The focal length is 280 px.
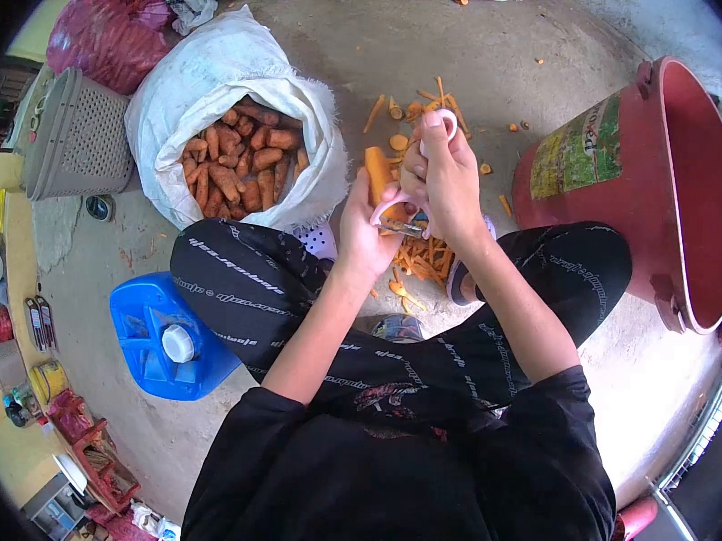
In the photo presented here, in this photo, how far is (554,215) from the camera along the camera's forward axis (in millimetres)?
441

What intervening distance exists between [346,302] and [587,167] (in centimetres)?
41.5

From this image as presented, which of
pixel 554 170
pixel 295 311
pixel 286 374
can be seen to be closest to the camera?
pixel 286 374

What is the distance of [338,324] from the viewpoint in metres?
0.31

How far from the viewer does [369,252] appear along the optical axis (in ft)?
0.97

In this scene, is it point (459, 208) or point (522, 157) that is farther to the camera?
point (522, 157)

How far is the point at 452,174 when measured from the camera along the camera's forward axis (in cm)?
22.0

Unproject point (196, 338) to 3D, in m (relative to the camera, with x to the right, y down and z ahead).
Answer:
(-0.314, 0.128, 0.451)

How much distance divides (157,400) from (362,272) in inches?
46.33

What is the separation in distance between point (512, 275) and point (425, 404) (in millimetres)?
202

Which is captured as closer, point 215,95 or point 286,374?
point 286,374

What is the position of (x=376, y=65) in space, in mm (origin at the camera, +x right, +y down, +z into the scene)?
(36, -581, 626)

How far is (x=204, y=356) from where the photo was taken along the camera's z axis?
465 mm

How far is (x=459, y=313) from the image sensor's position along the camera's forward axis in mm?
709

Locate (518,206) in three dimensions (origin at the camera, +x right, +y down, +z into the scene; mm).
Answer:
(398, -163, 609)

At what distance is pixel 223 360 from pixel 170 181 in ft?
1.45

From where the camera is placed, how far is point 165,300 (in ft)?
1.36

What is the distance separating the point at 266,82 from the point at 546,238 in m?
0.61

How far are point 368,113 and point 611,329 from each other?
1076 mm

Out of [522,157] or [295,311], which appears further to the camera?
[522,157]

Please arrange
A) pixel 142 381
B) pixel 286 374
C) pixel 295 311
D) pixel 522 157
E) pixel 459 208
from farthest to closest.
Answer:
pixel 522 157 → pixel 142 381 → pixel 295 311 → pixel 286 374 → pixel 459 208

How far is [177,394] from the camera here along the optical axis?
44.2 cm

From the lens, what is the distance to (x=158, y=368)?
439mm
